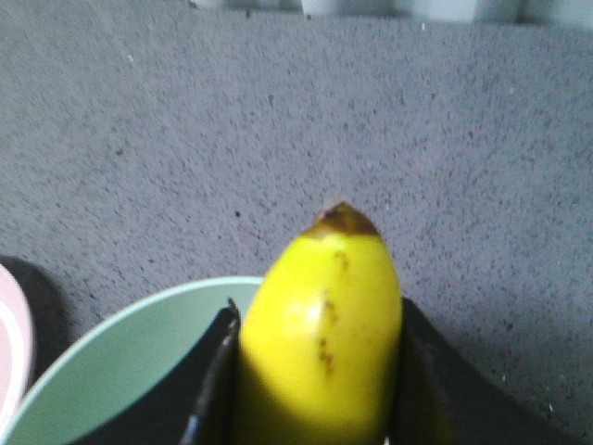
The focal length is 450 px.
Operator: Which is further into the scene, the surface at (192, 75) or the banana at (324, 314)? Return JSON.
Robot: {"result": "surface at (192, 75)"}
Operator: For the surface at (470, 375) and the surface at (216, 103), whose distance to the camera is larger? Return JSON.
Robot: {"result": "surface at (216, 103)"}
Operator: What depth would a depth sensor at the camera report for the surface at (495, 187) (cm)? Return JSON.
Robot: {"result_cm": 32.1}
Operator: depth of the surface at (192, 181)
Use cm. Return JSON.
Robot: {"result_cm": 36.2}
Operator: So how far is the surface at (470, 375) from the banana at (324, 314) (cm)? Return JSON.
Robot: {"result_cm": 2.8}
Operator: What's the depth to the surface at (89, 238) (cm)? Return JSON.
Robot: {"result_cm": 34.7}
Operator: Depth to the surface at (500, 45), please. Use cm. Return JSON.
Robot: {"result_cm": 38.8}
